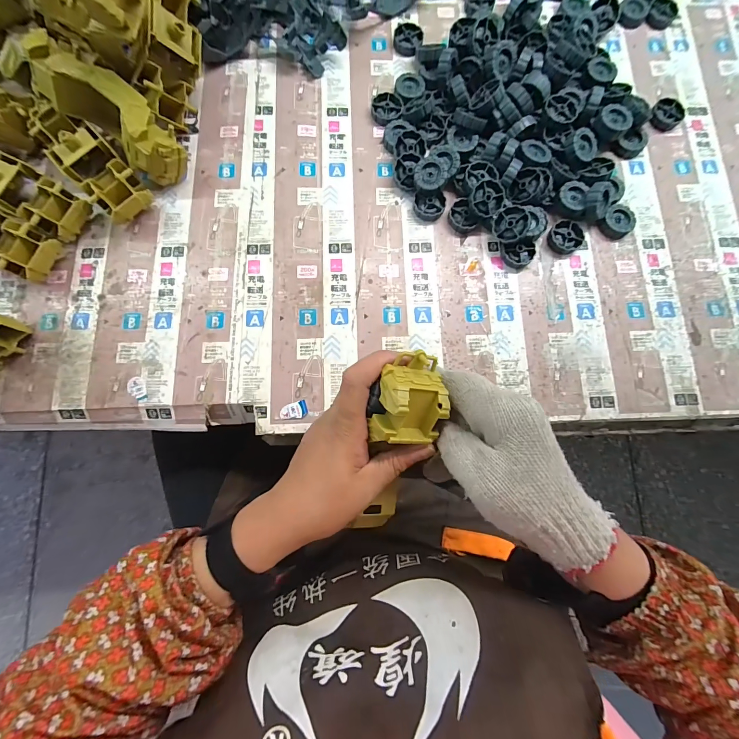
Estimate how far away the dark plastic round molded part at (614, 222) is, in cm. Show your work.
Edges: (630, 209), (605, 237)
Real size ≈ 4.5 cm
Apparent size = √((630 - 605)² + (237 - 209)²) = 38 px
Focal length ≈ 340 px
Distance from the camera = focal length × real size / apparent size = 340 × 4.5 / 38 = 40.3 cm
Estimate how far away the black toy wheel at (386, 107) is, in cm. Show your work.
Edges: (385, 91), (385, 126)
Real size ≈ 4.4 cm
Apparent size = 126 - 91 = 35 px
Distance from the camera = focal length × real size / apparent size = 340 × 4.4 / 35 = 42.7 cm
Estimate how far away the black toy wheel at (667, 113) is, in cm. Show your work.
Edges: (650, 114), (685, 114)
Real size ≈ 4.4 cm
Apparent size = 685 - 650 = 35 px
Distance from the camera = focal length × real size / apparent size = 340 × 4.4 / 35 = 42.7 cm
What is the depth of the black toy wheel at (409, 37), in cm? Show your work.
Edges: (407, 22), (407, 57)
Real size ≈ 4.7 cm
Apparent size = 57 - 22 = 35 px
Distance from the camera = focal length × real size / apparent size = 340 × 4.7 / 35 = 45.7 cm
